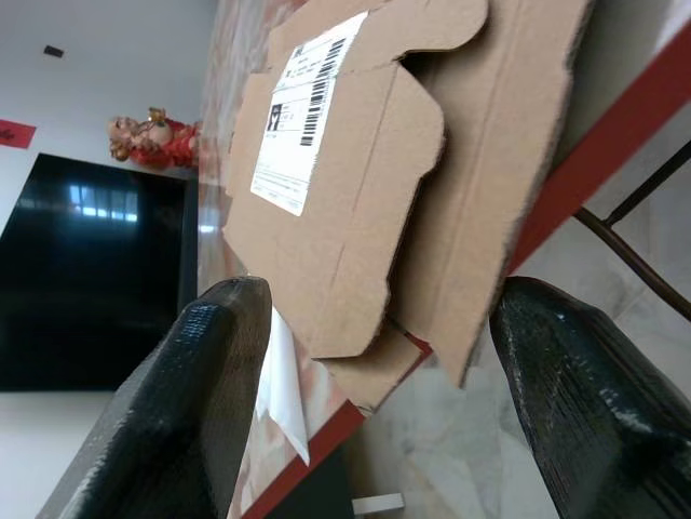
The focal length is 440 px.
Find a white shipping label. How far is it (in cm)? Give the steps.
Position in the image: (300, 100)
Edges: (271, 201), (327, 31)
Size in the image = sqrt((327 - 271)**2 + (201 - 31)**2) = 179 px
Actual size ~ 8.1 cm
Distance = focal length * actual size / size in the image = 440 * 8.1 / 179 = 19.9 cm
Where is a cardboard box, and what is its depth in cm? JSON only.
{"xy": [317, 231], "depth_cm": 16.4}
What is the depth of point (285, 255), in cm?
19.2
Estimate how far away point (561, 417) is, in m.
0.068
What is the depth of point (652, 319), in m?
0.796
